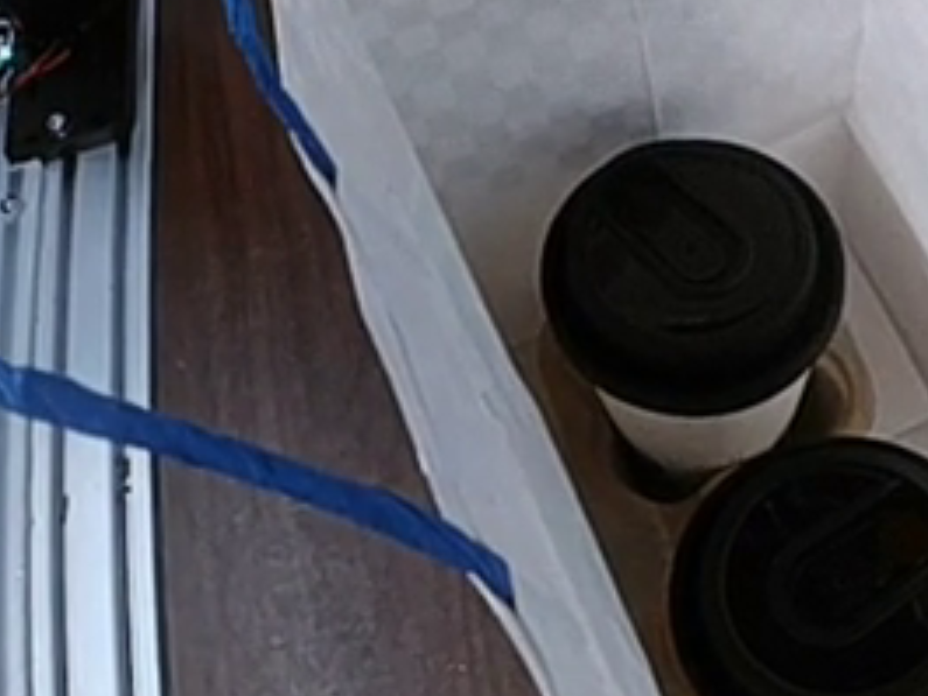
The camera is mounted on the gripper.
Relative to the camera, the black lid @ (691, 267) sits at a depth of three hundred twenty-three millimetres.
Edge to edge, the black lid @ (691, 267) spans eighty-five millimetres.
